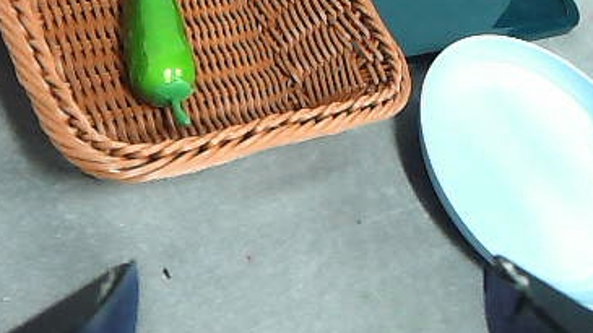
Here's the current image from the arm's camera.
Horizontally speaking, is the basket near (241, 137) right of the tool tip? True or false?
False.

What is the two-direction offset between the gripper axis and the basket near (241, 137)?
Left 3.1 cm / down 4.0 cm.

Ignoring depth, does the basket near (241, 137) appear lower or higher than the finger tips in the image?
Higher.

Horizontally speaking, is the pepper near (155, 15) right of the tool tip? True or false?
False.

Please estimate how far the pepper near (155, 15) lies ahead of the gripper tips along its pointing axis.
24.4 cm.

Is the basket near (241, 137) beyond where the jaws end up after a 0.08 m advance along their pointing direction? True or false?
True.

